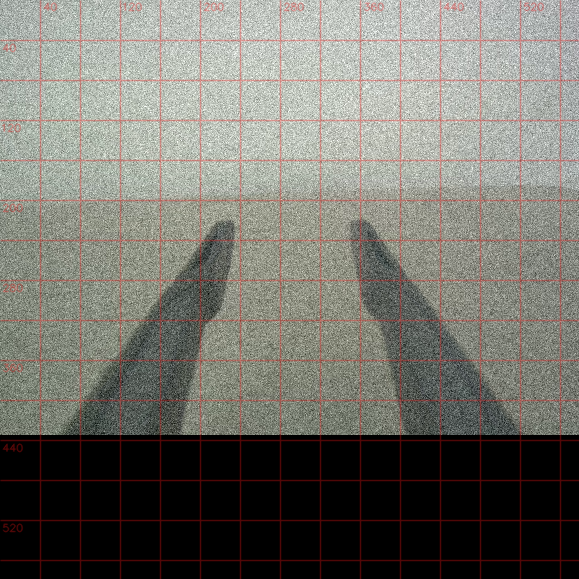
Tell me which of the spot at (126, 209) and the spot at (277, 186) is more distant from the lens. The spot at (277, 186).
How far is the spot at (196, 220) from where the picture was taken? 36.4 cm.
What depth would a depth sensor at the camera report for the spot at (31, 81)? 45.9 cm.
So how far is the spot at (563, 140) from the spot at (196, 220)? 88.3 cm.
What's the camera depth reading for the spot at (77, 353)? 21.1 cm.
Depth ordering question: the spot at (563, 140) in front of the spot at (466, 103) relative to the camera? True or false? False.
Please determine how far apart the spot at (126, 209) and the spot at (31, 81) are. 29.3 cm.
